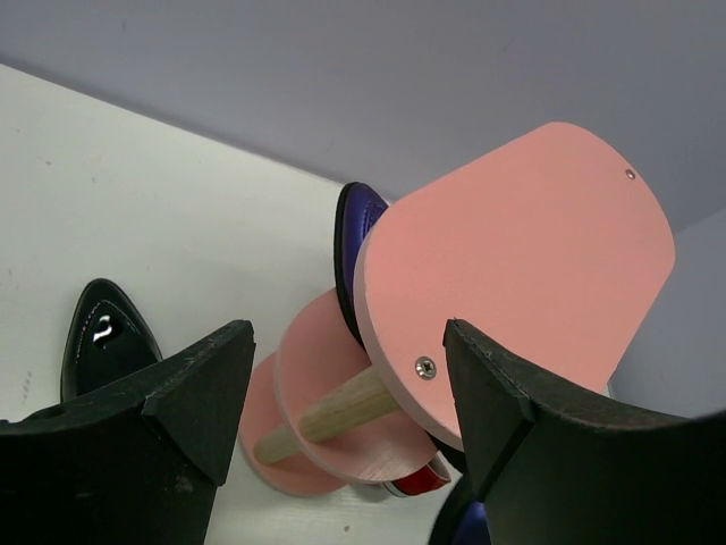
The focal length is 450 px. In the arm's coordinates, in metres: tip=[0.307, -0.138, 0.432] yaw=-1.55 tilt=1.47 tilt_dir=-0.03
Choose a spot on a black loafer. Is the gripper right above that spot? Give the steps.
Black loafer: pixel (109, 345)
Where the gripper would land: (183, 485)
Offset right in the picture ≈ -0.104 m
Offset up in the picture ≈ 0.117 m
Picture right, in the arm's axes = (cos(yaw), sin(yaw)) = (cos(-1.55), sin(-1.55)) = (0.021, -1.000)
Picture up, in the arm's axes = (-sin(yaw), cos(yaw)) = (1.000, 0.021)
Move = offset right × picture right + offset up × picture up = -0.104 × (0.021, -1.000) + 0.117 × (1.000, 0.021) = (0.115, 0.106) m
Goal = tip + move = (0.307, -0.138) + (0.115, 0.106) = (0.422, -0.032) m
Distance to move = √(0.115² + 0.106²) = 0.156 m
Lined up (within 0.02 m)? 0.156 ≥ 0.02, so no
